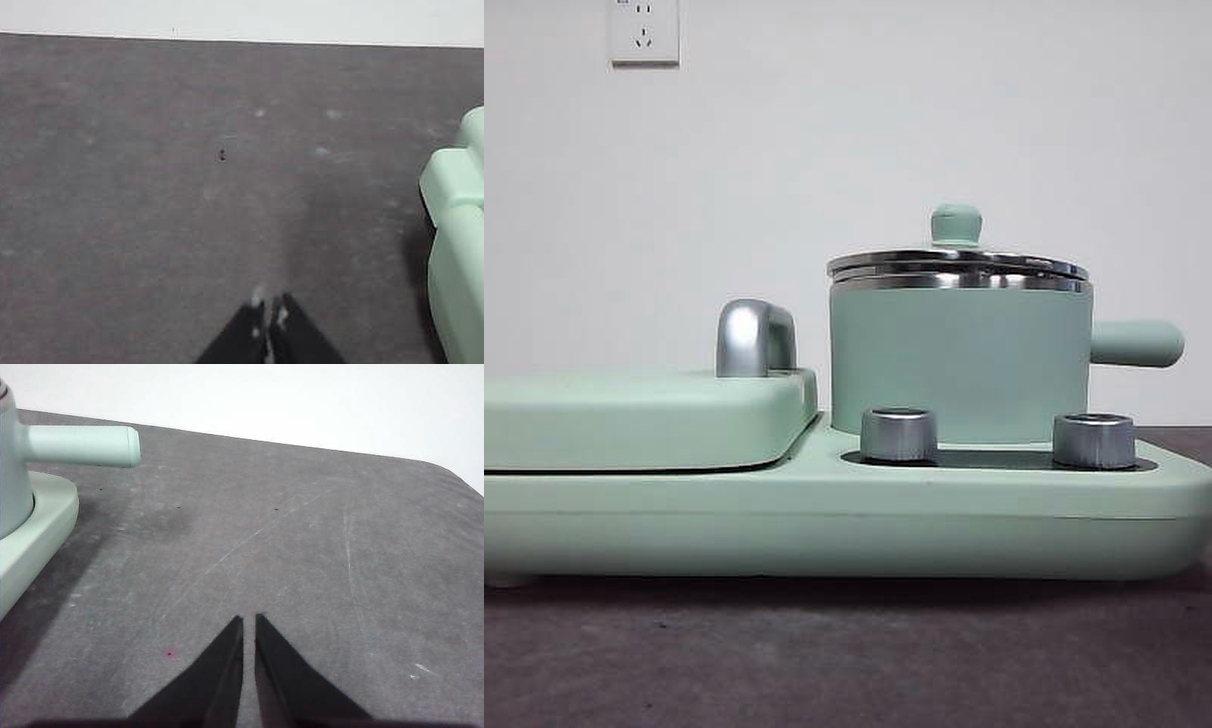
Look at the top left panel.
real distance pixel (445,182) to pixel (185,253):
15.5 centimeters
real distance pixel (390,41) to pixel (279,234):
40.3 centimeters
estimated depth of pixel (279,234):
38.8 centimeters
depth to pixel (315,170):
45.6 centimeters
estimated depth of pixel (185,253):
37.0 centimeters
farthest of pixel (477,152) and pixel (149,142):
pixel (149,142)
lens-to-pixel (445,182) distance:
29.0 centimeters
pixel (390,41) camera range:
71.2 centimeters
